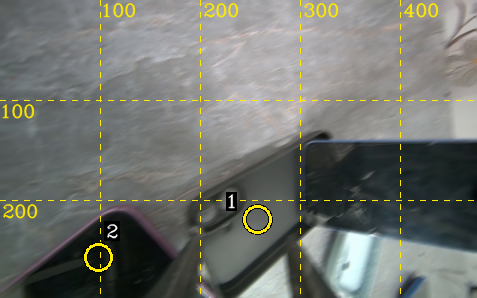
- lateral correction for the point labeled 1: right
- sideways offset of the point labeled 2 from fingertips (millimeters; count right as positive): -72
